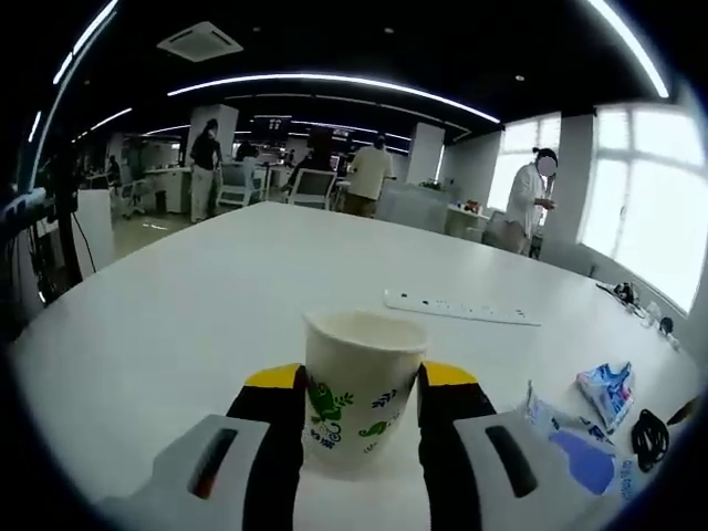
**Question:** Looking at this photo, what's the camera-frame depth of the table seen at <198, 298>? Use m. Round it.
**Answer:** Its depth is about 0.23m.

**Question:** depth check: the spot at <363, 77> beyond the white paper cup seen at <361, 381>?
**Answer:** Yes.

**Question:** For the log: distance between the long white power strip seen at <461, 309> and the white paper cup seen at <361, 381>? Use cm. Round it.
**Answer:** The distance is about 29cm.

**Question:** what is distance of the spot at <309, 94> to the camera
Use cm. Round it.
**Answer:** Approximately 433cm.

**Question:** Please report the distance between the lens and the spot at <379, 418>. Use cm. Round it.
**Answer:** 9cm from the camera.

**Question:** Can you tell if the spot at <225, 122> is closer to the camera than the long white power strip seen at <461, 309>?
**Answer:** No.

